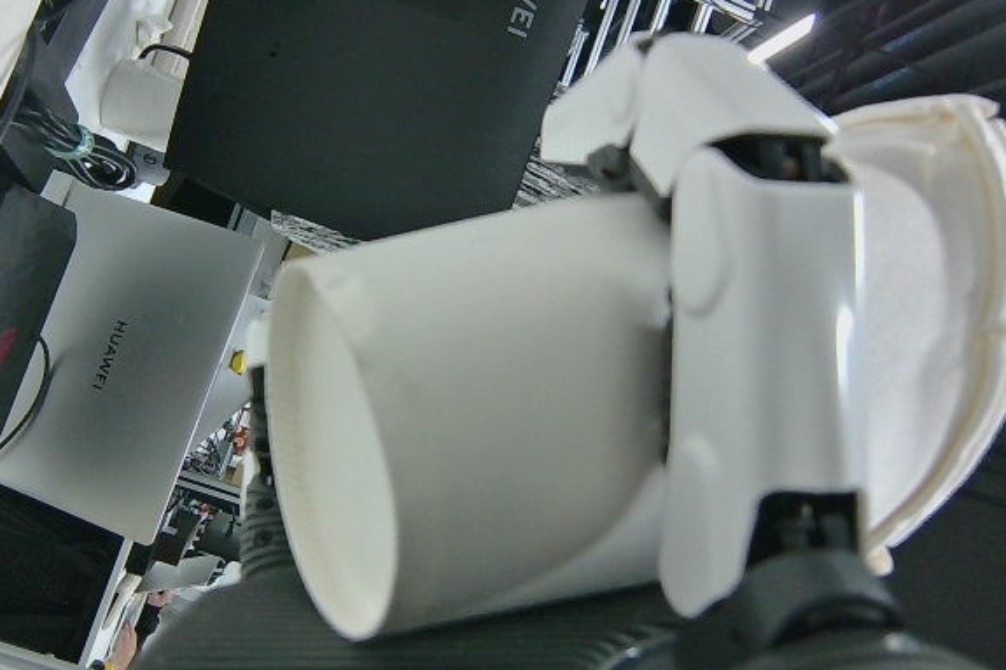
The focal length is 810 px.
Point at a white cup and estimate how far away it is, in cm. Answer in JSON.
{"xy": [468, 375], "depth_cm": 9.6}
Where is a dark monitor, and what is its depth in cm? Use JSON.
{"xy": [370, 79], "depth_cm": 71.3}
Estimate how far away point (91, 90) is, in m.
0.80
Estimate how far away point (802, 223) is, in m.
0.08
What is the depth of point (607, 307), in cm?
10.0
